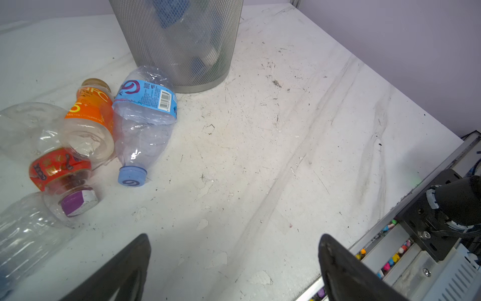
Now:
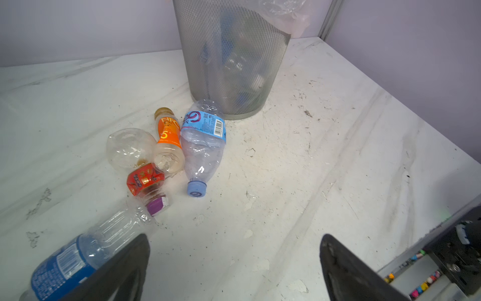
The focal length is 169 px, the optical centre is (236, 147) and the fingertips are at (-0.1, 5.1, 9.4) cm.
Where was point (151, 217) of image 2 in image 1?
[66, 217]
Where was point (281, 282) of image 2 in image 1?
[241, 276]
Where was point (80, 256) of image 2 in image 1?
out of view
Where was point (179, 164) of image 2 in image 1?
[107, 147]
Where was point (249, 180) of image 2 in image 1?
[206, 161]
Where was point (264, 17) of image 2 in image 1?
out of view
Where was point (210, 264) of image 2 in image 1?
[152, 267]
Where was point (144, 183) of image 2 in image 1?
[51, 174]
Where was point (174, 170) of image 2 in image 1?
[104, 155]
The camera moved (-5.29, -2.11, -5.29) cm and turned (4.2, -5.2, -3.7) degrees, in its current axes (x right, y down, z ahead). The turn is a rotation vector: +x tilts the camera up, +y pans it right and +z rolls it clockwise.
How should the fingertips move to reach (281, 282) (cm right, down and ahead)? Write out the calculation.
Same point in image 1: (241, 276)
Lens distortion: small
With the camera's turn undone = (241, 276) rotated by (-4.2, 5.2, 3.7) degrees = (248, 298)
Parallax in x = 248 - 281 = -33 px
Pixels from centre = 248 - 236 = 12 px
Depth = (focal length * move right - pixels from centre * move ahead) / parallax = (169 * (-5.29) - 12 * (-5.29)) / (-33) = (-894.01 - (-63.48)) / (-33) = -830.53 / (-33) = 25.2 cm
Right of the camera ≈ 6.8 cm
Down from the camera ≈ 18.7 cm
From the fingertips = (right, down, depth) - fingertips = (6.8, 18.7, 25.2) - (-0.1, 5.1, 9.4) = (6.9, 13.6, 15.8) cm
Between the fingers? no
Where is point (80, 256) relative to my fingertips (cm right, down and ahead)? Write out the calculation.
Same point in image 1: out of view, so can't triangulate
Depth ≈ 19.5 cm
Right of the camera ≈ -18.0 cm
Down from the camera ≈ 11.8 cm
From the fingertips = (right, down, depth) - fingertips = (-18.0, 11.8, 19.5) - (-0.1, 5.1, 9.4) = (-17.9, 6.7, 10.1) cm
Between the fingers? no
